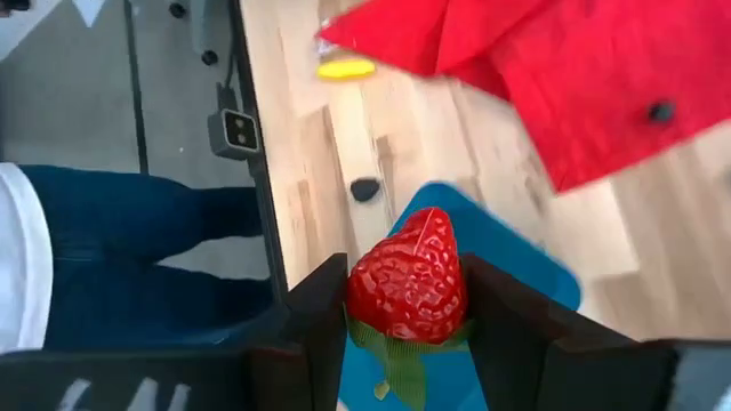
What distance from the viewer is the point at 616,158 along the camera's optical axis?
0.269 m

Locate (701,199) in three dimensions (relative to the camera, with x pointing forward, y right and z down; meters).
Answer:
(0.246, 0.221, -0.004)

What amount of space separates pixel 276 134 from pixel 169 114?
1820mm

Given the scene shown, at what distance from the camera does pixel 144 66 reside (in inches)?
80.72

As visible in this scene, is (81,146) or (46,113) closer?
(81,146)

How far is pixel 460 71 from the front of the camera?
12.73 inches

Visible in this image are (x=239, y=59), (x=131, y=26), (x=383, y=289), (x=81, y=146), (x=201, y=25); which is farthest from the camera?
(x=81, y=146)

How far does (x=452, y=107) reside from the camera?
327 mm

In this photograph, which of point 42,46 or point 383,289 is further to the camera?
point 42,46

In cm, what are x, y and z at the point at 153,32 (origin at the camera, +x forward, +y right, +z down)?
(202.5, -121.6, -95.9)

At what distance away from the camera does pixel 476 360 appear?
0.088m

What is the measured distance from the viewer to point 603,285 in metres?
0.268

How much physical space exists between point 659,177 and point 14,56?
13.643 ft

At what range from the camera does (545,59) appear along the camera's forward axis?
28.3 centimetres

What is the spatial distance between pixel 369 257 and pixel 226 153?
0.344 metres

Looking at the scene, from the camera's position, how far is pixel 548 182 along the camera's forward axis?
0.947ft

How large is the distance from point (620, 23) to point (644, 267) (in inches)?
6.86
